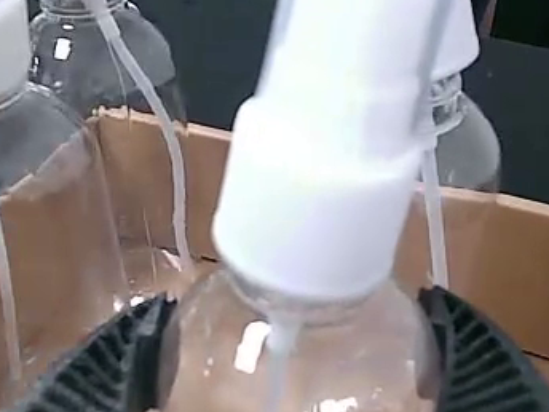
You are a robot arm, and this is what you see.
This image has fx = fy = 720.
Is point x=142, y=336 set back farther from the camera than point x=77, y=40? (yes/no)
No.

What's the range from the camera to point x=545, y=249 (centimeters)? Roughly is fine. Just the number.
20

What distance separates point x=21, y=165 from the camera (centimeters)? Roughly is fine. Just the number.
14

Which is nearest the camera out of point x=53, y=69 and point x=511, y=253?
point x=53, y=69

